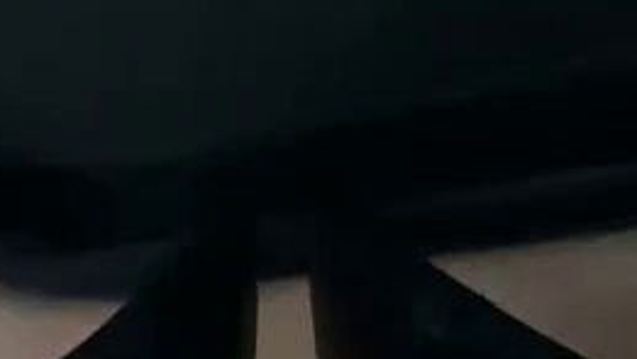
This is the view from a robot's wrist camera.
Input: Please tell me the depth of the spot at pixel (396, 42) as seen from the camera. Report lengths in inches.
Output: 5.4 in
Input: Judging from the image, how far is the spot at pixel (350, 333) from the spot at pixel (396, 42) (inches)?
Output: 2.5 in
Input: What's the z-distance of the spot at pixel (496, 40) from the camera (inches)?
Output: 5.3 in
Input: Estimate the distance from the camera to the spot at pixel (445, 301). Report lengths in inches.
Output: 3.1 in
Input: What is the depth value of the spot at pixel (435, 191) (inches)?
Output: 4.9 in
